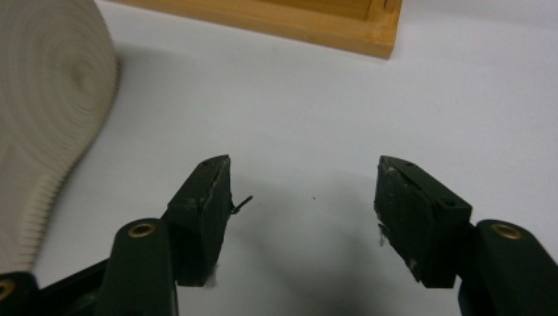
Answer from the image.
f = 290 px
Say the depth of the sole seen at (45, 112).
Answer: Around 11.3cm.
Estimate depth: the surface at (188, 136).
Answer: The camera is 14.5cm from the surface at (188, 136).
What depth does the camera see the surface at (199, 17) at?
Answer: About 19.5cm.
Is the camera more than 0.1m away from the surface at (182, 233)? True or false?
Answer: False.
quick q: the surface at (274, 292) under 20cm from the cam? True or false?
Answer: True.
